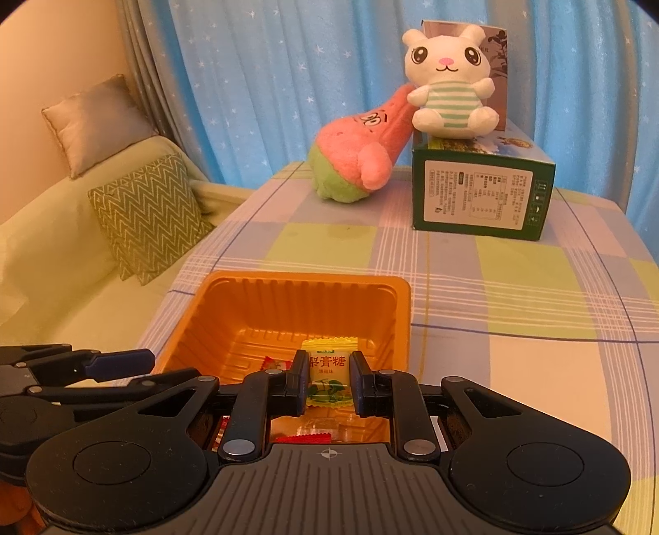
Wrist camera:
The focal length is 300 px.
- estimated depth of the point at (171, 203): 40.3 inches
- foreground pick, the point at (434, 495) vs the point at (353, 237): the point at (434, 495)
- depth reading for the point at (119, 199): 34.2 inches
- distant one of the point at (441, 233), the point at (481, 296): the point at (441, 233)
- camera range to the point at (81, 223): 34.0 inches
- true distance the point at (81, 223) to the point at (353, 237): 41.5 inches
